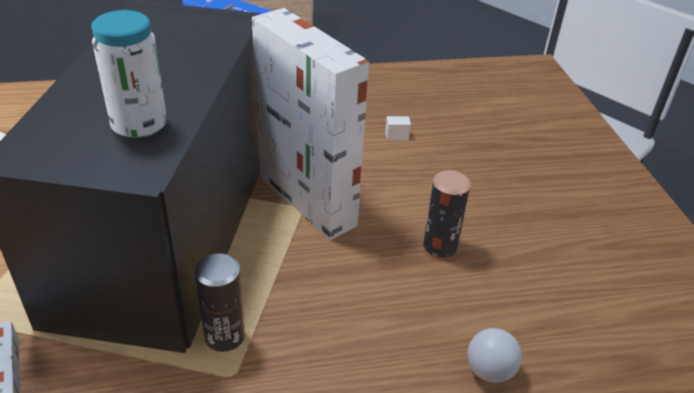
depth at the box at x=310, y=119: 95 cm.
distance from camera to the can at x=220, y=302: 81 cm.
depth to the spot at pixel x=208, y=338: 87 cm.
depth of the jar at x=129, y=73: 72 cm.
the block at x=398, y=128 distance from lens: 125 cm.
